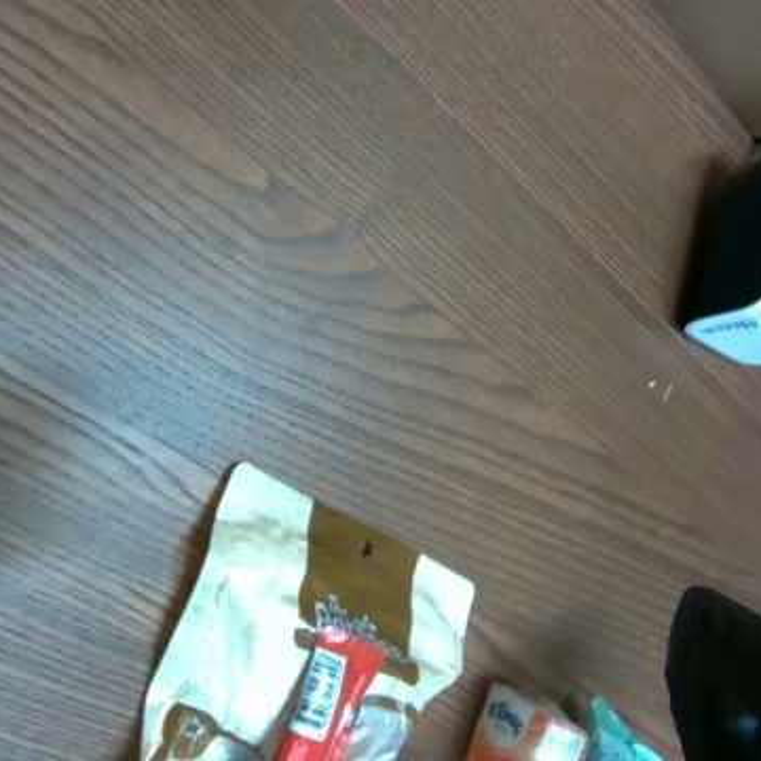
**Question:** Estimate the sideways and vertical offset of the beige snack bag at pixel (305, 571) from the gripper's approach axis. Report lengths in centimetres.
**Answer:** Right 0.3 cm, then down 12.5 cm.

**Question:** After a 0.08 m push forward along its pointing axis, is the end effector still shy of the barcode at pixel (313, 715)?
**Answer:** Yes.

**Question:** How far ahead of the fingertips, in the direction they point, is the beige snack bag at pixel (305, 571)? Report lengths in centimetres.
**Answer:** Approximately 15.1 cm.

